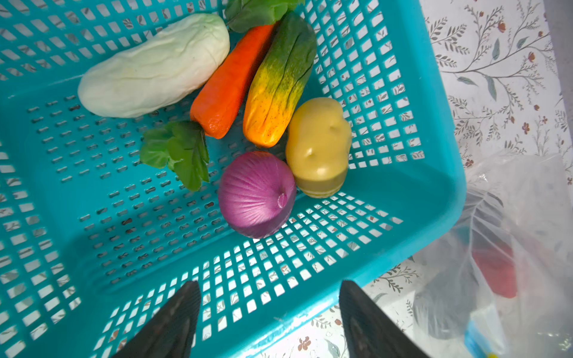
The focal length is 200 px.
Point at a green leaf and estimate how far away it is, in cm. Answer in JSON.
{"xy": [247, 14], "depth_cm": 17.3}
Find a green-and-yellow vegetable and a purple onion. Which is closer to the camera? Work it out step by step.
Green-and-yellow vegetable: at (283, 73), depth ≈ 18.1 cm
Purple onion: at (257, 188), depth ≈ 16.1 cm
Comparison: 16.1 < 18.1
Answer: purple onion
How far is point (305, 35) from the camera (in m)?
0.187
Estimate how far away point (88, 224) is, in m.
0.188
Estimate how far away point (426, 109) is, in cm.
14.8
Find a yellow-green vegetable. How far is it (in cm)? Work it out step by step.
Pixel: (319, 142)
Edges: (287, 143), (349, 151)
Apparent size = √((349 - 287)² + (151 - 143)²) = 63 px
True size ≈ 5.8 cm
Depth = focal length · true size / apparent size = 200 · 5.8 / 63 = 18.4 cm
